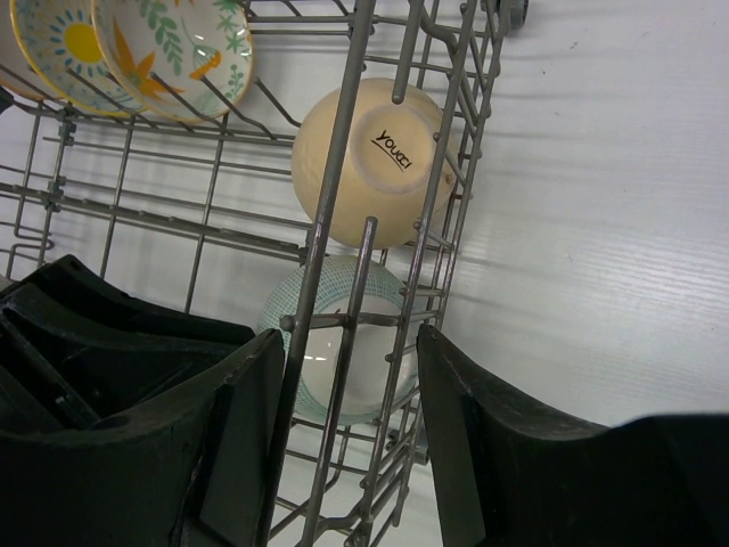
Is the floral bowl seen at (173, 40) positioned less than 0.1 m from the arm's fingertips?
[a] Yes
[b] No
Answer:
[b]
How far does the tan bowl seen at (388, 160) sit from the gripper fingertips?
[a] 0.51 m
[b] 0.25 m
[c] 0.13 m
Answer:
[c]
